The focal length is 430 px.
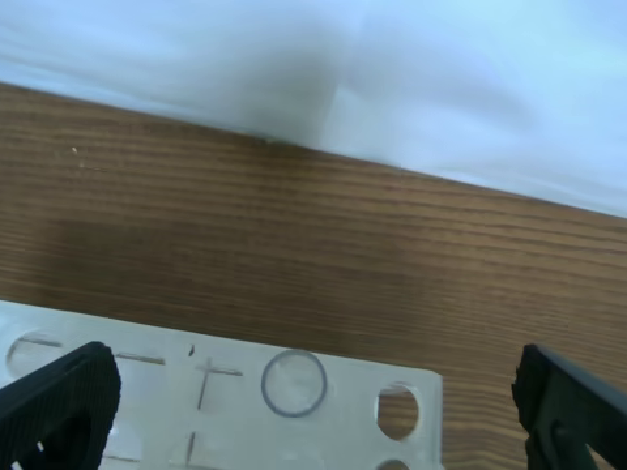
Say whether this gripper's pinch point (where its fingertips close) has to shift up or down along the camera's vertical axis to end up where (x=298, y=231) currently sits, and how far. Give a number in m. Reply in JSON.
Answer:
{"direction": "up", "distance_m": 0.033}

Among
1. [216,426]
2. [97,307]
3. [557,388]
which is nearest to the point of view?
[557,388]

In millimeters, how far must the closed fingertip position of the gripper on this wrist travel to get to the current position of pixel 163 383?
140

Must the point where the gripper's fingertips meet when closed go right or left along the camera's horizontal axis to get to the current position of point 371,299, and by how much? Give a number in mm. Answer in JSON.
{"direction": "right", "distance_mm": 34}

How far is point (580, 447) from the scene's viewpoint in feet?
0.25

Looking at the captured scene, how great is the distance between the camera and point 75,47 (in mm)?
241

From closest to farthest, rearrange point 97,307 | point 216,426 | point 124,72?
point 216,426 < point 97,307 < point 124,72

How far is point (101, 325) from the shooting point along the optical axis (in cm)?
22.0

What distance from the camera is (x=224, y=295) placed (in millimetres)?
241

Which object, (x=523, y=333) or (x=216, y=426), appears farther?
(x=523, y=333)

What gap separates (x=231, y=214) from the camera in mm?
262

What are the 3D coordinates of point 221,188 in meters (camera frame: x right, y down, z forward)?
(-0.057, -0.029, 0.268)

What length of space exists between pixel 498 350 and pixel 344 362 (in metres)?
0.10

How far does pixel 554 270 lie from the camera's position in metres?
0.28

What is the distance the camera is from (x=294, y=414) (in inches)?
8.39

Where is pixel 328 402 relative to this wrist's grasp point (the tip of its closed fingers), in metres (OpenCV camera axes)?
(0.007, 0.055, 0.120)

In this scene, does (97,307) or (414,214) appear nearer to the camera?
(97,307)

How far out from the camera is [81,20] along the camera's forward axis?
22.4 cm

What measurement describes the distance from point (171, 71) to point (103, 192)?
0.08m

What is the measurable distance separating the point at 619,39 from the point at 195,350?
0.814 ft

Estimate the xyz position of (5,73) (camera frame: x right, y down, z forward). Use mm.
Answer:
(-193, -101, 268)

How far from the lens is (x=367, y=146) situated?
28.1cm

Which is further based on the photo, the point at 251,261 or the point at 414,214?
the point at 414,214

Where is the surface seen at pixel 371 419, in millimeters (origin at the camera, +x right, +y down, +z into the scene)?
(30, 95, 219)

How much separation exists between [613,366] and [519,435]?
0.08 metres

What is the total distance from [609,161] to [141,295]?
287 mm

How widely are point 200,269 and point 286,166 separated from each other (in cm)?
8.8
